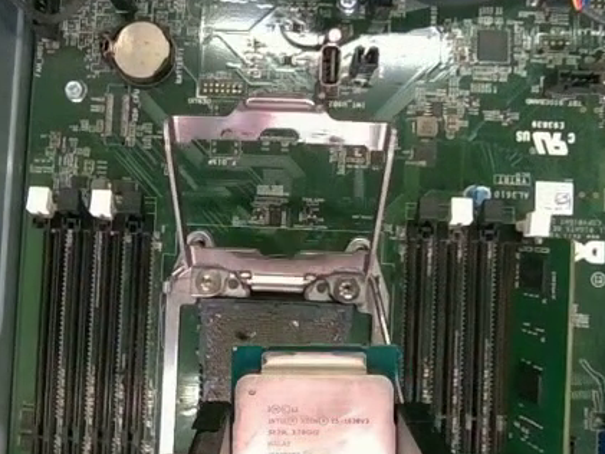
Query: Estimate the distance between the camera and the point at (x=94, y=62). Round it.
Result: 8 inches
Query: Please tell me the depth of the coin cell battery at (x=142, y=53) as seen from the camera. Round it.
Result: 8 inches
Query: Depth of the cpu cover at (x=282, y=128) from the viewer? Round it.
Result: 8 inches
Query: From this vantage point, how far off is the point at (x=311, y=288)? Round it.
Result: 8 inches
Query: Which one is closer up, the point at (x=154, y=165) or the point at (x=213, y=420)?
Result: the point at (x=213, y=420)
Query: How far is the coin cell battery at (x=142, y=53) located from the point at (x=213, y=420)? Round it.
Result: 5 inches
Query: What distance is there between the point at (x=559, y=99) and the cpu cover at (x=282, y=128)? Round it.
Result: 4 inches
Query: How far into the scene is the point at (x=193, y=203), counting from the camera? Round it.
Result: 8 inches
